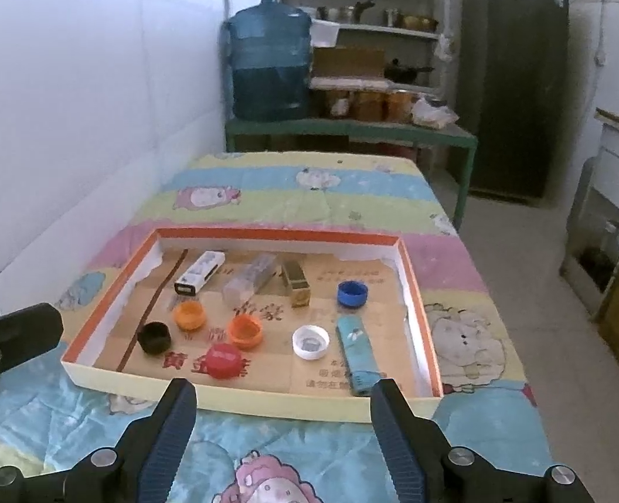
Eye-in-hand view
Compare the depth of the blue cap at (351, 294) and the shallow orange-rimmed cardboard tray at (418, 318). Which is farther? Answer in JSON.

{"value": "blue cap"}

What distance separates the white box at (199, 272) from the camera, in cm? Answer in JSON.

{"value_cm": 37.0}

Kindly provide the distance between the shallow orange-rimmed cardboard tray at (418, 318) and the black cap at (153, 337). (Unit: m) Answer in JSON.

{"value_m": 0.238}

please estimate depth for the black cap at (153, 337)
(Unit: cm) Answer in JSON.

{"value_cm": 29.6}

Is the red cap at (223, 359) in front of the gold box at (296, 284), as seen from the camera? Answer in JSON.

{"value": true}

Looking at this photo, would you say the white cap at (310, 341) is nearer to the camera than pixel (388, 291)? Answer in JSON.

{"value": true}

